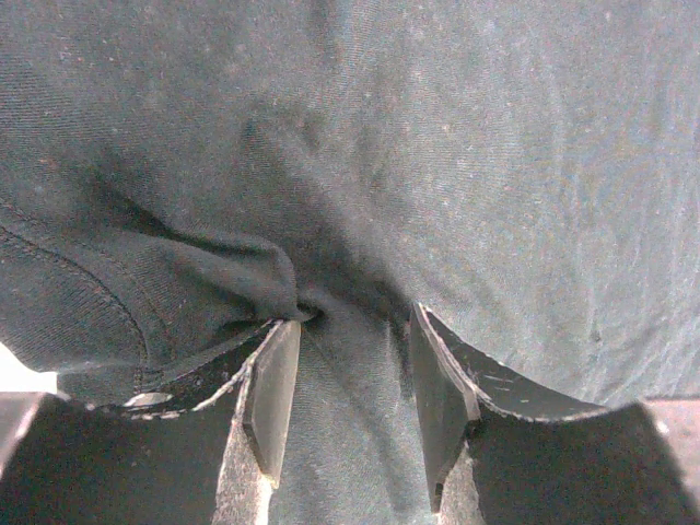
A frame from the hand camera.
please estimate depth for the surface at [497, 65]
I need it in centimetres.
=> 17.5 cm.
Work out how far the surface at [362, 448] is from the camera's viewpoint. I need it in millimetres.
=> 178 mm.
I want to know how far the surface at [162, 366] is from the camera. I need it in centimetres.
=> 12.4 cm.
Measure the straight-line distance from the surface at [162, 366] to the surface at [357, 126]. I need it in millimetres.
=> 99 mm.
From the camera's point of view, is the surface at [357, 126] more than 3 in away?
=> Yes.
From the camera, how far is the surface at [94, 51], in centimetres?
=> 10.9 cm.
